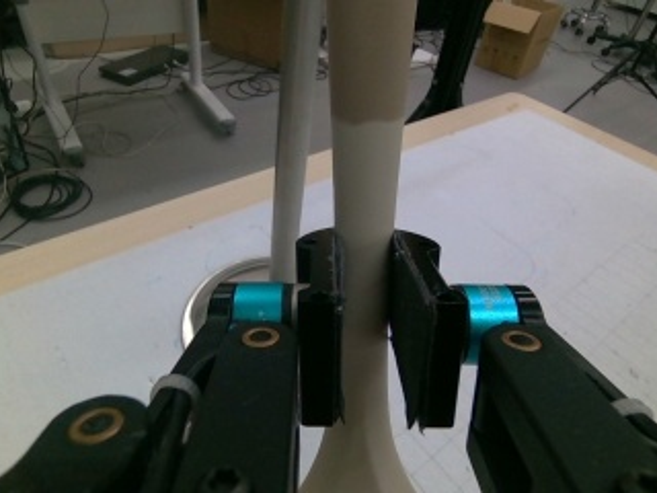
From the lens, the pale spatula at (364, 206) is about 8cm away.
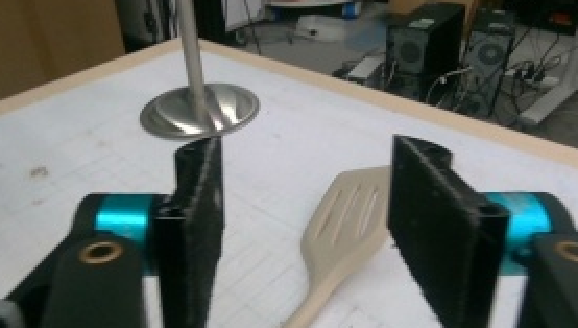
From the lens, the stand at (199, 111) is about 54cm away.
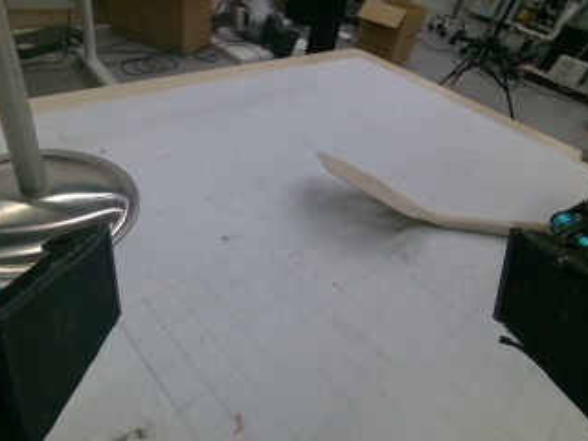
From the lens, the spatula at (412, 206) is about 39cm away.
